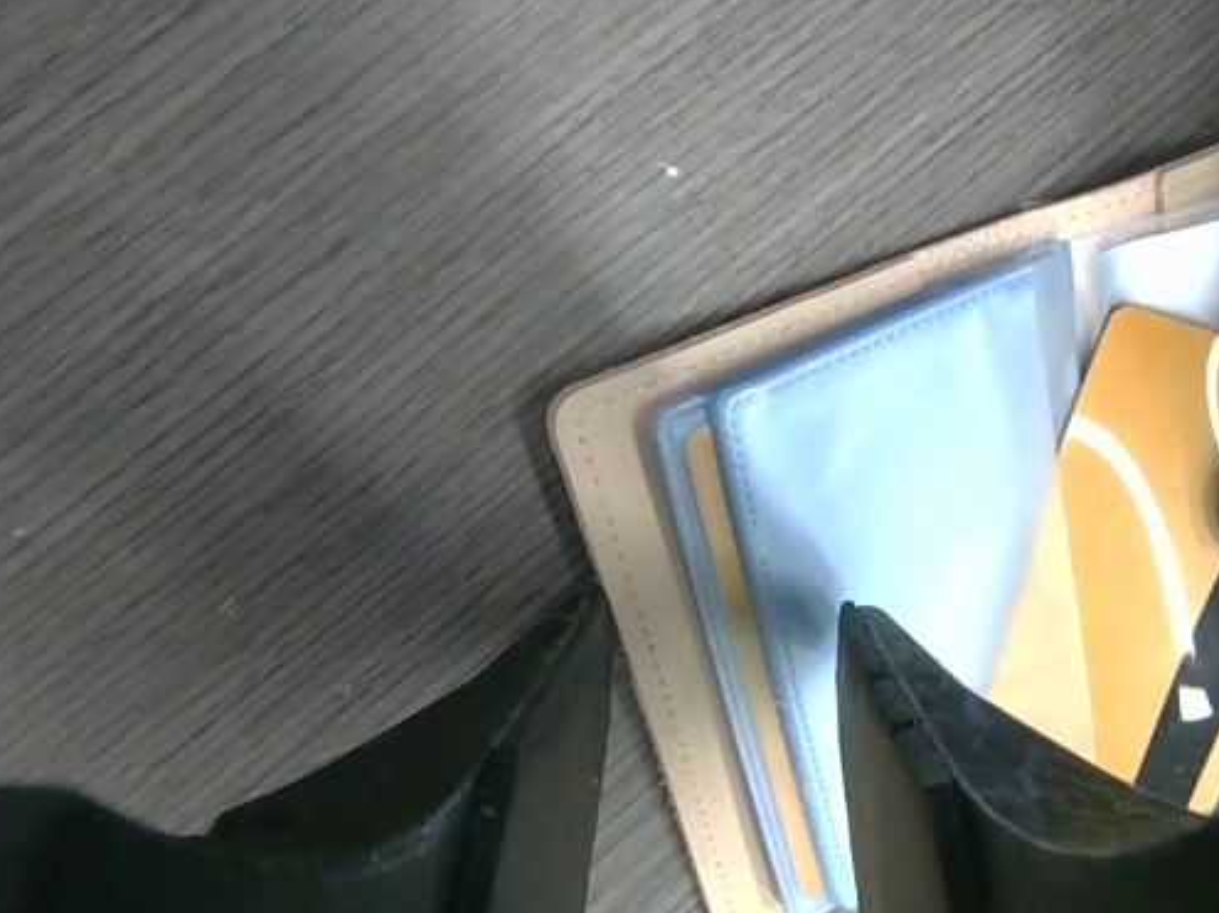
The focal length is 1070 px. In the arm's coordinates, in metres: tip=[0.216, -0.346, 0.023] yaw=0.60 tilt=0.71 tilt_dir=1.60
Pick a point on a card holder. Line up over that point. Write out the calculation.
Card holder: pixel (609, 461)
Where the gripper would land: (694, 603)
Gap right in the image ≈ -0.012 m
Gap up in the image ≈ 0.023 m
Image right, in the arm's axes = (cos(yaw), sin(yaw)) = (cos(0.60), sin(0.60)) = (0.825, 0.565)
Image up, in the arm's axes = (-sin(yaw), cos(yaw)) = (-0.565, 0.825)
Move = gap right × image right + gap up × image up = -0.012 × (0.825, 0.565) + 0.023 × (-0.565, 0.825) = (-0.023, 0.012) m
Goal = tip + move = (0.216, -0.346) + (-0.023, 0.012) = (0.193, -0.334) m
Distance to move = √((-0.023)² + 0.012²) = 0.026 m
Lined up before the move (within 0.02 m)? 0.026 ≥ 0.02, so no
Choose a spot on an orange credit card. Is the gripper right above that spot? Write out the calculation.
Orange credit card: pixel (1129, 500)
Where the gripper would land: (694, 603)
Gap right in the image ≈ 0.076 m
Gap up in the image ≈ 0.007 m
Image right, in the arm's axes = (cos(yaw), sin(yaw)) = (cos(0.60), sin(0.60)) = (0.825, 0.565)
Image up, in the arm's axes = (-sin(yaw), cos(yaw)) = (-0.565, 0.825)
Move = gap right × image right + gap up × image up = 0.076 × (0.825, 0.565) + 0.007 × (-0.565, 0.825) = (0.059, 0.049) m
Goal = tip + move = (0.216, -0.346) + (0.059, 0.049) = (0.275, -0.297) m
Distance to move = √(0.059² + 0.049²) = 0.077 m
Lined up (within 0.02 m)? 0.077 ≥ 0.02, so no
